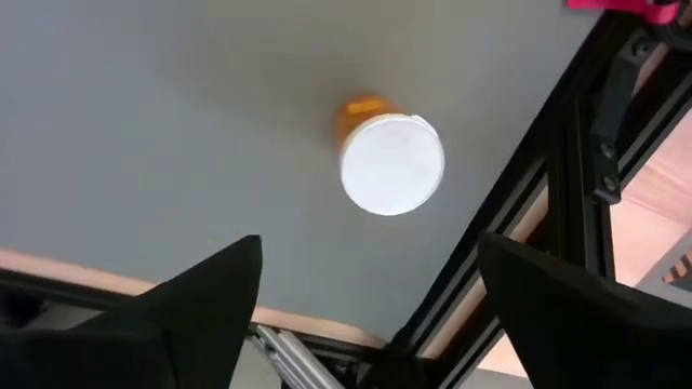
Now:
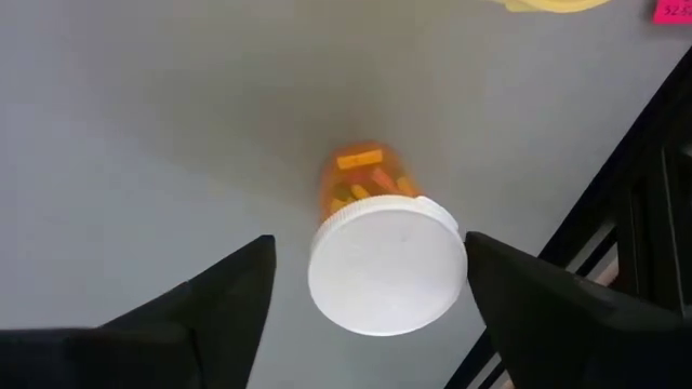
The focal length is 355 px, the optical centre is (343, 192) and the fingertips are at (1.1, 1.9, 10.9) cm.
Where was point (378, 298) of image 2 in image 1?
[388, 187]
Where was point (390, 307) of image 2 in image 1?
[395, 188]
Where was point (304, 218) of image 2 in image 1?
[322, 154]
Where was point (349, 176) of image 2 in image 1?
[358, 117]
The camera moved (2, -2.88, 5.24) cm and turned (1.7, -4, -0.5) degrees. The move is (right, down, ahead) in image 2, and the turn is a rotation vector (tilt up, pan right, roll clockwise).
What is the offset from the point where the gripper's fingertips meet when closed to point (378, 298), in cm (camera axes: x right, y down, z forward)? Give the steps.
Match in image 1: (388, 187)
Lens distortion: small
With the camera's turn undone = (388, 187) rotated by (-1.7, 4, 0.5) degrees = (413, 198)
Disparity in y = 198 - 298 = -100 px
Pixels from centre = 198 - 192 = 6 px
Depth = (focal length * move down - pixels from centre * move ahead) / disparity = (355 * (-2.88) - 6 * 5.24) / (-100) = (-1022.4 - 31.44) / (-100) = -1053.84 / (-100) = 10.5 cm
Right of the camera = (x - centre x) * depth / focal length = (378 - 343) * 10.5 / 355 = 1.0 cm
Down from the camera = (y - centre y) * depth / focal length = (298 - 192) * 10.5 / 355 = 3.1 cm
From the fingertips = (right, down, depth) - fingertips = (1.0, 3.1, 10.5) - (1.1, 1.9, 10.9) = (-0.1, 1.2, -0.4) cm
Would the fingertips close on that exact spot? maybe
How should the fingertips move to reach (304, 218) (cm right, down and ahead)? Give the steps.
Match in image 1: (322, 154)
Lens distortion: small
With the camera's turn undone = (322, 154) rotated by (-1.7, 4, 0.5) degrees = (347, 165)
Disparity in y = 165 - 218 = -53 px
Pixels from centre = 165 - 192 = -27 px
Depth = (focal length * move down - pixels from centre * move ahead) / disparity = (355 * (-2.88) - (-27) * 5.24) / (-53) = (-1022.4 - (-141.48)) / (-53) = -880.92 / (-53) = 16.6 cm
Right of the camera = (x - centre x) * depth / focal length = (304 - 343) * 16.6 / 355 = -1.8 cm
Down from the camera = (y - centre y) * depth / focal length = (218 - 192) * 16.6 / 355 = 1.2 cm
From the fingertips = (right, down, depth) - fingertips = (-1.8, 1.2, 16.6) - (1.1, 1.9, 10.9) = (-2.9, -0.7, 5.7) cm
Would the fingertips close on that exact spot? no
